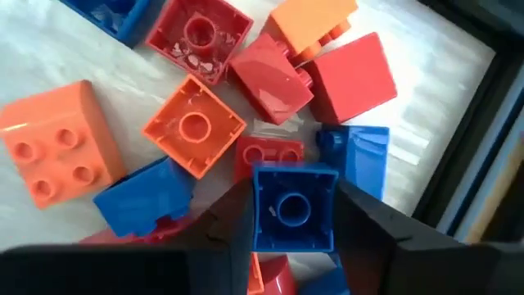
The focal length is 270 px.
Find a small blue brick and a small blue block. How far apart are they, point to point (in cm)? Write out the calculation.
Small blue brick: at (352, 146), depth ≈ 11.4 cm
Small blue block: at (150, 196), depth ≈ 10.5 cm
Offset across the image ≈ 8.5 cm
Depth offset = 11.4 - 10.5 = 0.9 cm
Total distance = √(offset across the image² + depth offset²) = √(8.5² + 0.9²) = 8.5 cm
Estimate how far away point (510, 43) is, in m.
0.142
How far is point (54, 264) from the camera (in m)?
0.036
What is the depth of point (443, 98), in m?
0.150
